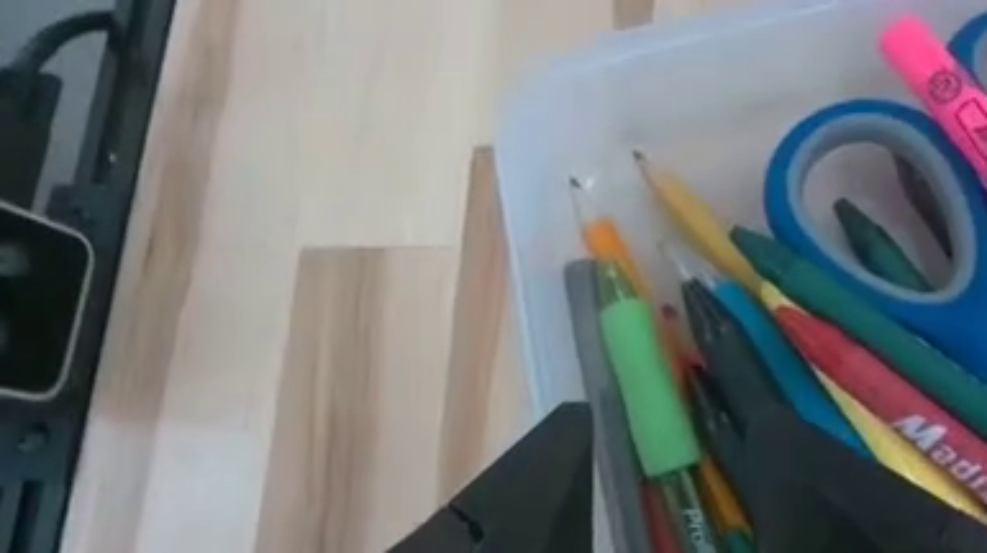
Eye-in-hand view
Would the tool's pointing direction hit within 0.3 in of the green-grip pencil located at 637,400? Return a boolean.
false

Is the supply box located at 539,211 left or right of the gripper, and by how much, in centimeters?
left by 2.3 cm

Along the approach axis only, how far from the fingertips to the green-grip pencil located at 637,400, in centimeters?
4.3 cm

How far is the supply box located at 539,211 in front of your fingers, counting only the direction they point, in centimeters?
9.5 cm

